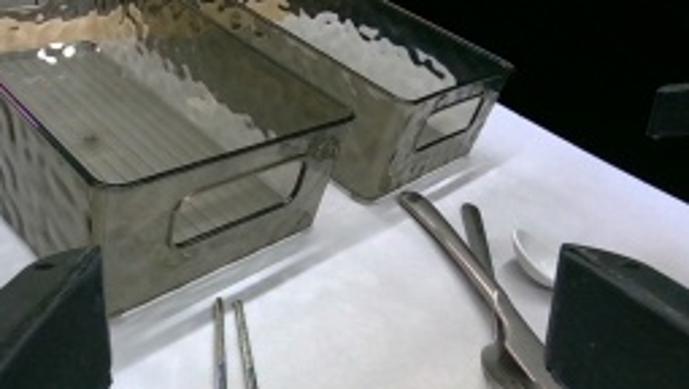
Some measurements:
Along the camera's viewing axis, point (31, 287) is 7.6 cm out.
The distance between the lens and point (436, 360) is 29.7 cm.
As far as I can tell, point (93, 44) is 45.3 cm from the camera.
Along the optical axis, point (285, 268) is offset behind point (79, 322) by 23.6 cm.
distance from point (409, 298) to point (285, 268) is roughly 7.1 cm
